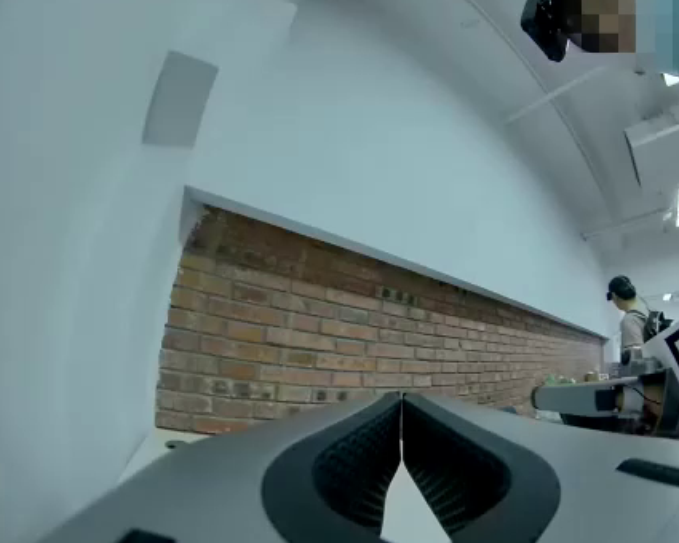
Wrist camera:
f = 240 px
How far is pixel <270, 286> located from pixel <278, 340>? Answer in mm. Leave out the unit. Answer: 180
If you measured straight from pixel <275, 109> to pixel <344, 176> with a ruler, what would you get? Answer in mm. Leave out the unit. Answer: 341
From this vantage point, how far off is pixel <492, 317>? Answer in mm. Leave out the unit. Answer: 1272
